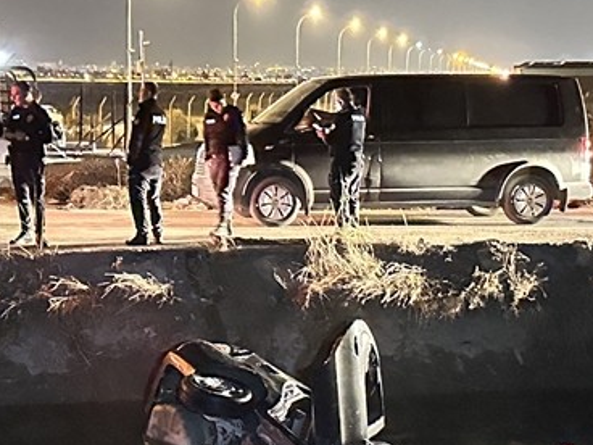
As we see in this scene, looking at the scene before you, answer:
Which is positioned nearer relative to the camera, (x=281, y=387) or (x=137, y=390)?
(x=281, y=387)

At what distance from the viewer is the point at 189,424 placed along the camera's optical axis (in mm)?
10158

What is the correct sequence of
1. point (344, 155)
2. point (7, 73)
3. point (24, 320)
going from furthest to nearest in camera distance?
point (7, 73)
point (344, 155)
point (24, 320)

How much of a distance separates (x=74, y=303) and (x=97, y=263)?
493 mm

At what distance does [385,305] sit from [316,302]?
0.69 m

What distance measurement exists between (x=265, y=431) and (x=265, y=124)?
6.15 m

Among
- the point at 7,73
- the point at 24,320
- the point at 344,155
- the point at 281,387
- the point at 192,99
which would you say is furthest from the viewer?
the point at 192,99

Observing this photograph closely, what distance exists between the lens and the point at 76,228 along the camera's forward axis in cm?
1525

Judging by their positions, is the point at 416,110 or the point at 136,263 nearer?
the point at 136,263

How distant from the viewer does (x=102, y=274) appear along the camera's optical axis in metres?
11.8

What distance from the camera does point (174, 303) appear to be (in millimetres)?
11833

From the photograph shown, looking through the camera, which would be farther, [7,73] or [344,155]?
[7,73]

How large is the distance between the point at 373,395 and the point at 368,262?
109 inches

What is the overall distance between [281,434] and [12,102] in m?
5.24

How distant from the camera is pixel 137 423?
1105 centimetres

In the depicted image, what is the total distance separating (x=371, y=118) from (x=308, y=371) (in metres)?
6.39

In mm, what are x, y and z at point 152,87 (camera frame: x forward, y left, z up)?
(12212, 1401, 1293)

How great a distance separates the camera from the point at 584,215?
17.9m

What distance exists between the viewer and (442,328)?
12.4 meters

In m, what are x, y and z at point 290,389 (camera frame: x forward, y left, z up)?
(9.55, 0.04, -1.29)

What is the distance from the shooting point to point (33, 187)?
12359 millimetres

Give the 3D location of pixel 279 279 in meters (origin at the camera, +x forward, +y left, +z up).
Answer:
(12.22, 0.17, -0.57)

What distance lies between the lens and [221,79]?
66145 millimetres
